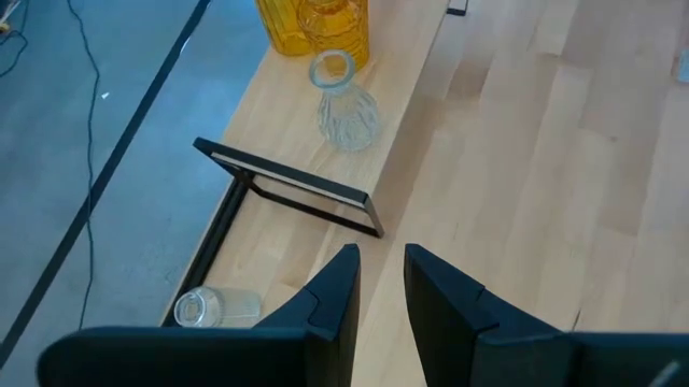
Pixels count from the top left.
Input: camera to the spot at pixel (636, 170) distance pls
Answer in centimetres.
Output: 45.3 centimetres
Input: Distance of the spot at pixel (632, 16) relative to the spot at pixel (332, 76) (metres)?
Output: 0.531 metres
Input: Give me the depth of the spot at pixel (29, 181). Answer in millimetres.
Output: 1721 millimetres
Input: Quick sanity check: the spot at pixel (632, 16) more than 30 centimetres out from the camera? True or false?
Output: true
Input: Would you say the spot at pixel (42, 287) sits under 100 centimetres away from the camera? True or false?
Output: false
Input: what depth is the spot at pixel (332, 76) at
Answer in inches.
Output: 11.2 inches
